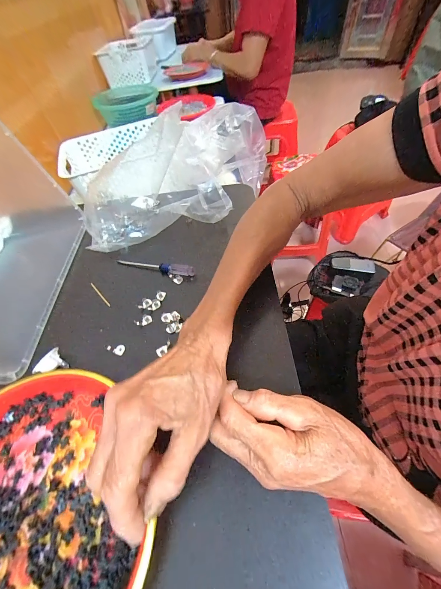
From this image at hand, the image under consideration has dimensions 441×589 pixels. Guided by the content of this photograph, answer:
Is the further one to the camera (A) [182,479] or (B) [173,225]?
(B) [173,225]

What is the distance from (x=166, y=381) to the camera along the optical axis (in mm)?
163

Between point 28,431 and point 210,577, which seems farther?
point 210,577

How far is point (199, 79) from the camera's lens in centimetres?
104.1

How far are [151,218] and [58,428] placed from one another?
32.7 cm

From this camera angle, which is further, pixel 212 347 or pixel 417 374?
pixel 417 374

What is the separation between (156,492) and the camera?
0.495 feet

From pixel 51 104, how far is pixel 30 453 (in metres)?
1.319

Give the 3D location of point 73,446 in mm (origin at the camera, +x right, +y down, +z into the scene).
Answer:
(-139, 144, 227)

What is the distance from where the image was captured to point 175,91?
3.464ft

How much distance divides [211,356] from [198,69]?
54.00 inches

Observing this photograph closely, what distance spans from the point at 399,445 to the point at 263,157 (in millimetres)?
551

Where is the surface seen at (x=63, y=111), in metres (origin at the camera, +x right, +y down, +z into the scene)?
(-0.693, -0.804, 1.052)

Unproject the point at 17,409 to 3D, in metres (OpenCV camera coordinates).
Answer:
(-0.211, 0.119, 0.248)

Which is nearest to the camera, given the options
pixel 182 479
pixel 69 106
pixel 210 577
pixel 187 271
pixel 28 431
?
pixel 182 479

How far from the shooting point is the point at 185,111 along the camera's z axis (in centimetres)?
106.8

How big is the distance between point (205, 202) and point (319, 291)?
51.4 cm

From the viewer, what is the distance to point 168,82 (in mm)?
1050

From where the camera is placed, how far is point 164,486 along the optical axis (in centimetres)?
15.2

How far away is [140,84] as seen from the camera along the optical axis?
1124mm

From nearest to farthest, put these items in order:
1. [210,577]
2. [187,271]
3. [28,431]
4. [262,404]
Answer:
[262,404], [28,431], [187,271], [210,577]

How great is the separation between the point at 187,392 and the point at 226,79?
1.349 meters

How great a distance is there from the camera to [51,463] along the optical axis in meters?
0.220
